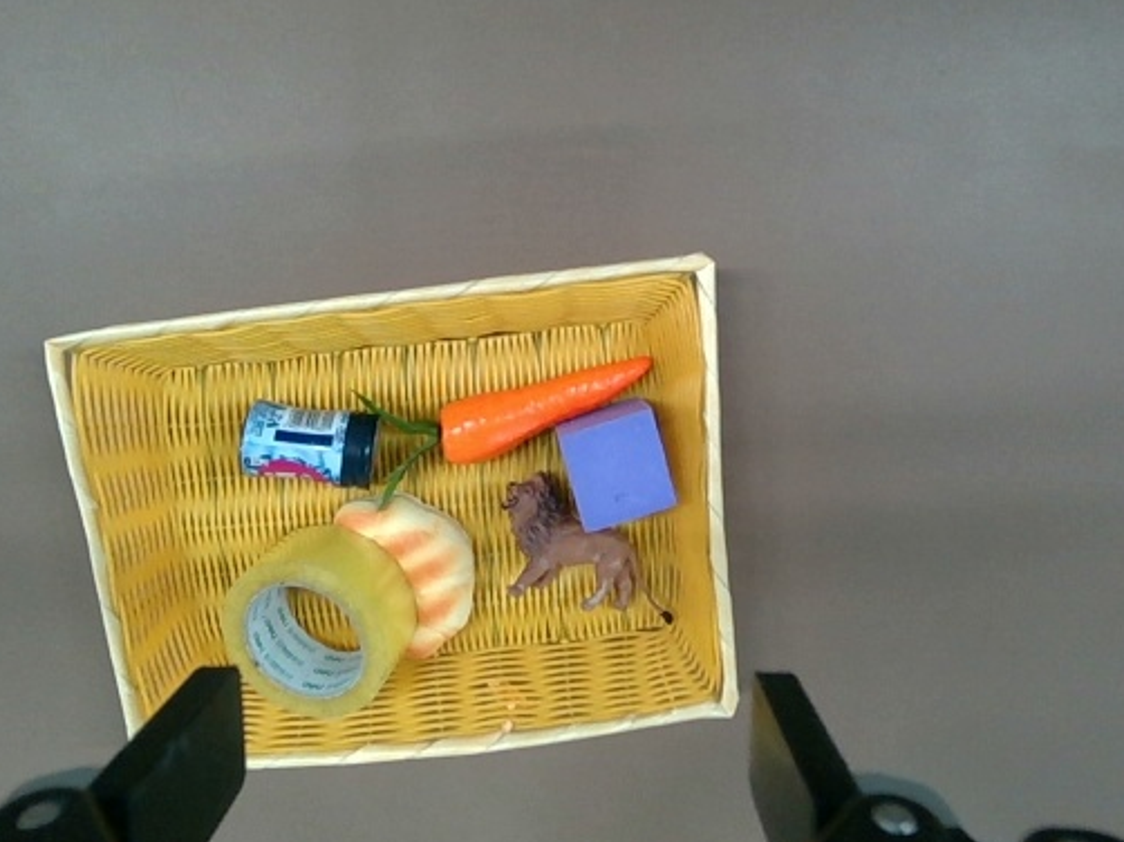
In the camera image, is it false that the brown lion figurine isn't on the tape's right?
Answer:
Yes
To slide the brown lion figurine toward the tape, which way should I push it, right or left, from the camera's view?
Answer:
Left
